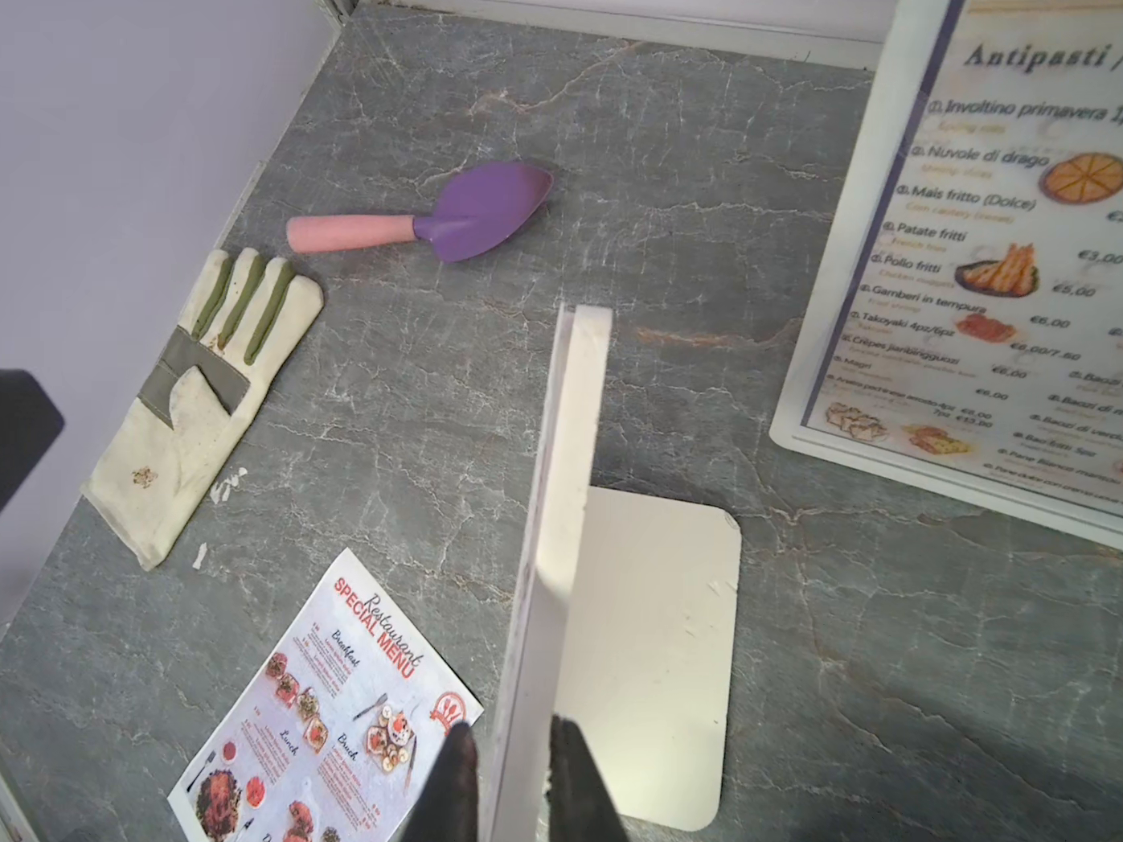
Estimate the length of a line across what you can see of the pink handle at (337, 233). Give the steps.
Physical size ~ 9.9 cm
Edges: (287, 235), (413, 231)
Apparent size = sqrt((413 - 287)**2 + (235 - 231)**2) = 126 px
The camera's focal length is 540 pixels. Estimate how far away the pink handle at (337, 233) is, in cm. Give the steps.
Distance = focal length * physical size / apparent size = 540 * 9.9 / 126 = 42.4 cm
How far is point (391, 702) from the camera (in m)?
0.333
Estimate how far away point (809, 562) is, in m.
0.276
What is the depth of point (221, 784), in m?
0.363
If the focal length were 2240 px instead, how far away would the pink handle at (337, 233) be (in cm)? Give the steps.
Distance = focal length * physical size / apparent size = 2240 * 9.9 / 126 = 176.0 cm
